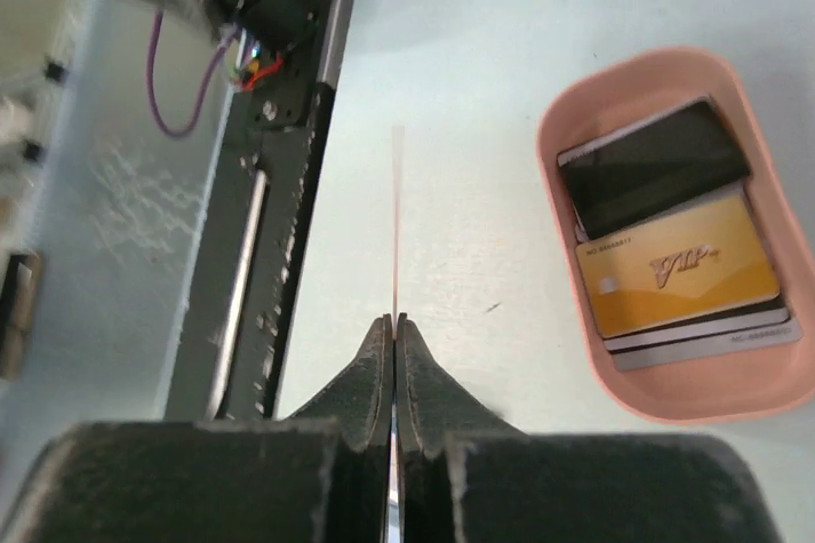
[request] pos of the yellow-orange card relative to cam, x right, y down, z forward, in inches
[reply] (5.8, -0.1, 10.3)
